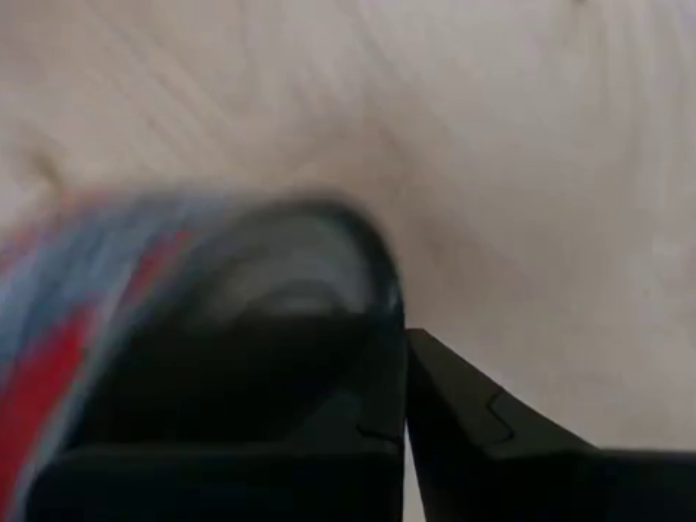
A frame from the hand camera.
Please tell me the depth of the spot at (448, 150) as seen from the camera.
About 109mm.
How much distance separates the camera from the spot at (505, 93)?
About 105mm from the camera.
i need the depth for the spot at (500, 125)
107mm from the camera.
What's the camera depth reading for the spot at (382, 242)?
I'd say 114mm.
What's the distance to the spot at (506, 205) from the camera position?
I'd say 111mm.
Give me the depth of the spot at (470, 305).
That's 116mm.
